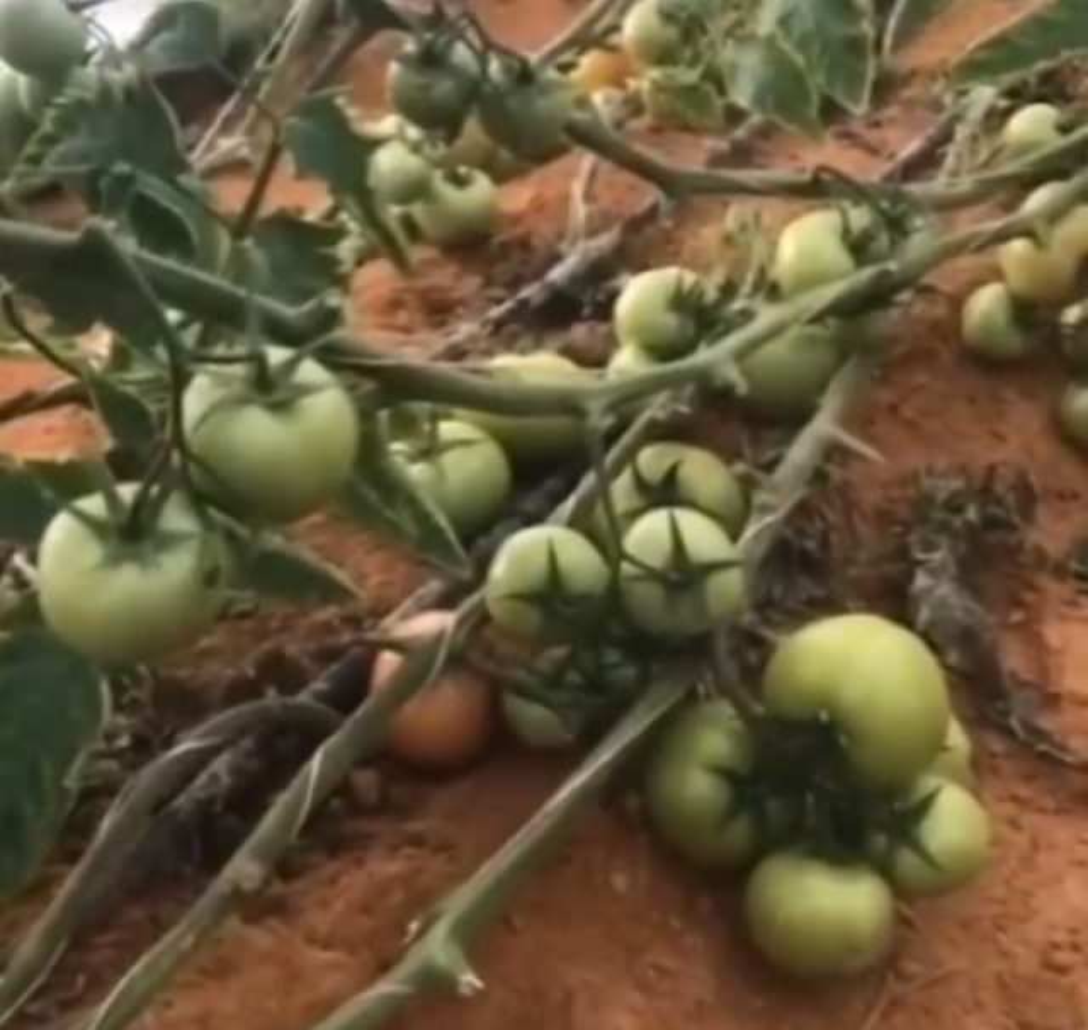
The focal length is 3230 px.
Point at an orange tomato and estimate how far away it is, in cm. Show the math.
Pixel: (436, 707)
Endpoints: (410, 617), (456, 767)
Span in the image = √((456 - 410)² + (767 - 617)²) = 157 px
Physical span ≈ 6.8 cm
Depth = focal length · physical span / span in the image = 3230 · 6.8 / 157 = 139.9 cm
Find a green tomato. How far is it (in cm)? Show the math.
Pixel: (130, 582)
Endpoints: (38, 580), (225, 583)
Span in the image = √((225 - 38)² + (583 - 580)²) = 187 px
Physical span ≈ 6.1 cm
Depth = focal length · physical span / span in the image = 3230 · 6.1 / 187 = 105.4 cm
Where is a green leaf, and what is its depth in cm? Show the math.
Pixel: (340, 165)
Endpoints: (301, 102), (407, 272)
Span in the image = √((407 - 301)² + (272 - 102)²) = 200 px
Physical span ≈ 7.7 cm
Depth = focal length · physical span / span in the image = 3230 · 7.7 / 200 = 124.4 cm
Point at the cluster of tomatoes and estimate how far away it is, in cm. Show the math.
Pixel: (825, 794)
Endpoints: (781, 967), (876, 617)
Span in the image = √((876 - 781)² + (967 - 617)²) = 363 px
Physical span ≈ 14.8 cm
Depth = focal length · physical span / span in the image = 3230 · 14.8 / 363 = 131.7 cm
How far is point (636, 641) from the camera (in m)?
1.338
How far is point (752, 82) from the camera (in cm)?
145.8
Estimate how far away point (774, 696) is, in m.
1.327
